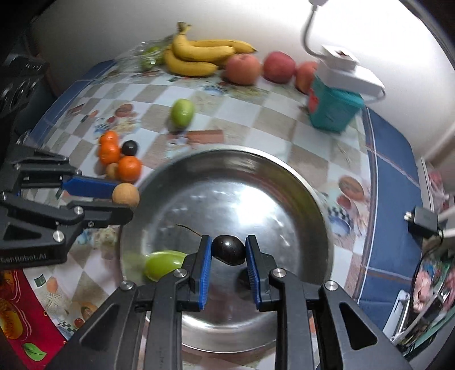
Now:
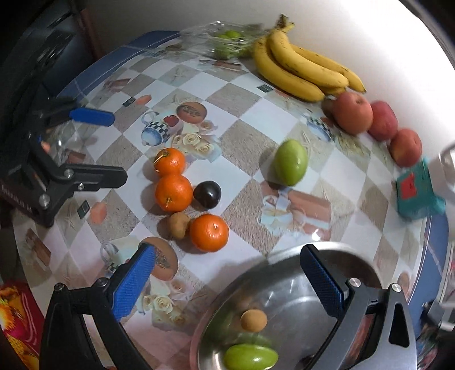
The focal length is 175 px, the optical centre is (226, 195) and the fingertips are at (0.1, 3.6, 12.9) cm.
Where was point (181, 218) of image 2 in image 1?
[112, 165]
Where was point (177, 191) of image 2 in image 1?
[109, 150]
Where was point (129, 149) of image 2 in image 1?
[87, 145]
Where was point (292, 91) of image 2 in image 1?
[192, 73]
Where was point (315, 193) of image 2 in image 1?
[208, 128]
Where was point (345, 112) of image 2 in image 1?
[231, 70]
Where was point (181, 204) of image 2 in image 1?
[112, 156]
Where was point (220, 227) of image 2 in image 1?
[133, 160]
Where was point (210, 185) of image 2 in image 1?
[130, 142]
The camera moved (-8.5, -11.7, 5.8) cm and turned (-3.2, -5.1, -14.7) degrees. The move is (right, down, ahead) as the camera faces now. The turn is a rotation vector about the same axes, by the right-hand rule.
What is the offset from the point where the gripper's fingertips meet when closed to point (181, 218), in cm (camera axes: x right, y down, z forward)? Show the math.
Match in image 1: (112, 165)
Lens distortion: too large to triangulate
Estimated depth ≈ 16.5 cm
Right of the camera ≈ -4.4 cm
Down from the camera ≈ 2.2 cm
From the fingertips = (right, down, depth) - fingertips = (-4.4, 2.2, 16.5) - (0.1, 3.6, 12.9) = (-4.5, -1.4, 3.6) cm
Between the fingers? no
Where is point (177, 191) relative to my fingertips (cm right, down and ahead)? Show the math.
Match in image 1: (109, 150)
Lens distortion: too large to triangulate
Estimated depth ≈ 16.0 cm
Right of the camera = (x - centre x) · depth / focal length = (177 - 226) · 16.0 / 175 = -4.5 cm
Down from the camera = (y - centre y) · depth / focal length = (191 - 195) · 16.0 / 175 = -0.4 cm
From the fingertips = (right, down, depth) - fingertips = (-4.5, -0.4, 16.0) - (0.1, 3.6, 12.9) = (-4.6, -4.0, 3.1) cm
Between the fingers? no
